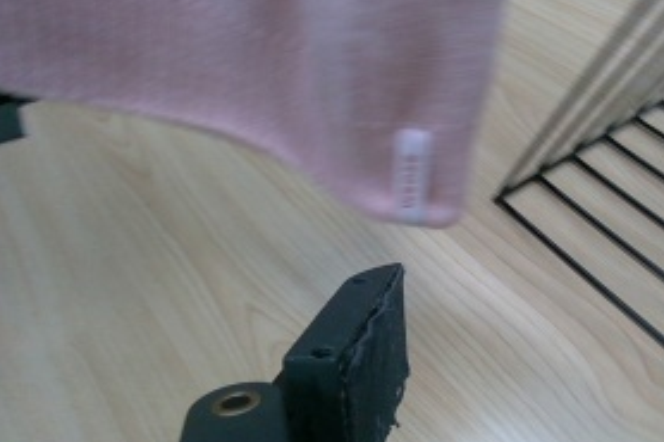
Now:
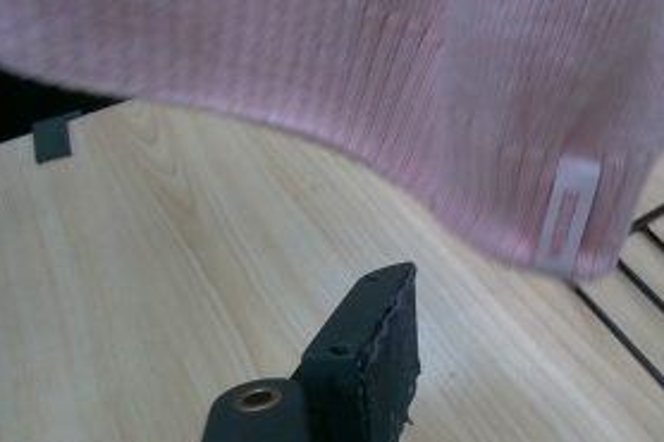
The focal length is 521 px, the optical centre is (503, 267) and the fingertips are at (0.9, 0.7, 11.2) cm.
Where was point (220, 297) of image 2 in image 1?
[181, 247]
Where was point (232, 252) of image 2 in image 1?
[192, 209]
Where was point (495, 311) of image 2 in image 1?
[439, 237]
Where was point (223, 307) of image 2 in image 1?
[184, 255]
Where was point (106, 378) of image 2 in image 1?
[73, 324]
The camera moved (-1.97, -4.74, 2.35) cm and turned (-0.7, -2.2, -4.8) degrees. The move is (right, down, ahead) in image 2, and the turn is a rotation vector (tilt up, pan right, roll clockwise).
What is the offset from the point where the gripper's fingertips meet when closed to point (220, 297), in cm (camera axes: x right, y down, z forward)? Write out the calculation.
Same point in image 1: (181, 247)
Lens distortion: small
Corrected for the turn = (181, 247) rotated by (0.7, 2.2, 4.8) degrees = (211, 216)
Shift in y = 216 - 297 = -81 px
Pixels from centre = 216 - 267 = -51 px
Depth = (focal length * move down - pixels from centre * move ahead) / shift = (521 * (-4.74) - (-51) * 2.35) / (-81) = (-2469.54 - (-119.85)) / (-81) = -2349.69 / (-81) = 29.0 cm
Right of the camera = (x - centre x) * depth / focal length = (220 - 503) * 29.0 / 521 = -15.8 cm
Down from the camera = (y - centre y) * depth / focal length = (297 - 267) * 29.0 / 521 = 1.7 cm
From the fingertips = (right, down, depth) - fingertips = (-15.8, 1.7, 29.0) - (0.9, 0.7, 11.2) = (-16.7, 1.0, 17.8) cm
Would the fingertips close on that exact spot? no
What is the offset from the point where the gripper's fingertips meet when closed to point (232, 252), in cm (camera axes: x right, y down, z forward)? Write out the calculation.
Same point in image 1: (192, 209)
Lens distortion: small
Corrected for the turn = (192, 209) rotated by (0.7, 2.2, 4.8) degrees = (224, 179)
Shift in y = 179 - 252 = -73 px
Pixels from centre = 179 - 267 = -88 px
Depth = (focal length * move down - pixels from centre * move ahead) / shift = (521 * (-4.74) - (-88) * 2.35) / (-73) = (-2469.54 - (-206.8)) / (-73) = -2262.74 / (-73) = 31.0 cm
Right of the camera = (x - centre x) * depth / focal length = (232 - 503) * 31.0 / 521 = -16.1 cm
Down from the camera = (y - centre y) * depth / focal length = (252 - 267) * 31.0 / 521 = -0.9 cm
From the fingertips = (right, down, depth) - fingertips = (-16.1, -0.9, 31.0) - (0.9, 0.7, 11.2) = (-17.0, -1.6, 19.8) cm
Would the fingertips close on that exact spot? no
